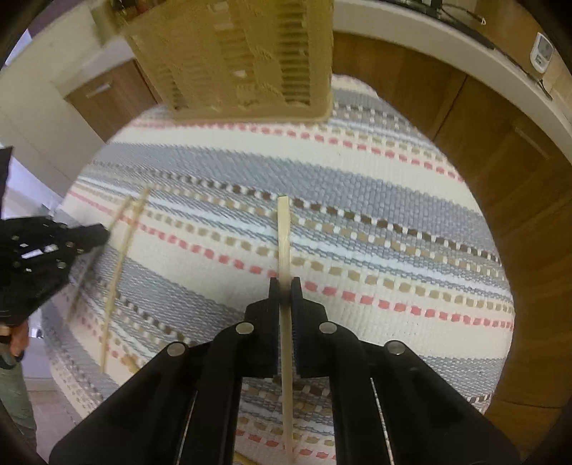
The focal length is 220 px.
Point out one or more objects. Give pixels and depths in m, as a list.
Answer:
- loose chopstick (114, 286): 0.158 m

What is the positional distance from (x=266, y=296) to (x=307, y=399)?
79 millimetres

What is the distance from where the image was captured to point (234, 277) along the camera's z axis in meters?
0.151

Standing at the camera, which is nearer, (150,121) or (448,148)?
(150,121)

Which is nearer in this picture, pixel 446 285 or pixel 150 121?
pixel 446 285

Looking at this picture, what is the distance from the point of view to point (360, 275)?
14.2cm

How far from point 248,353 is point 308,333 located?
24mm

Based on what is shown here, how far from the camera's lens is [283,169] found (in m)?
0.177

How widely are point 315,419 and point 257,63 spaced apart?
0.268m

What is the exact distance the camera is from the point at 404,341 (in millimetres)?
121

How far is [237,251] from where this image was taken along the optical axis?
0.516 feet

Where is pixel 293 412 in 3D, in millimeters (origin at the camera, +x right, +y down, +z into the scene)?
(6, 122, 113)

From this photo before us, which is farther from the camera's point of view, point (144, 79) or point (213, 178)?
point (144, 79)

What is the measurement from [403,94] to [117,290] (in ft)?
1.493

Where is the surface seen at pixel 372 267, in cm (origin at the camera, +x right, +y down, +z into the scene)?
(6.1, 2.4, 14.2)

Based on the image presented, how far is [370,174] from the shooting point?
0.548 feet

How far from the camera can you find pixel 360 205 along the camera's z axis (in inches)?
6.24

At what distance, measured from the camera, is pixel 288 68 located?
14.1 centimetres
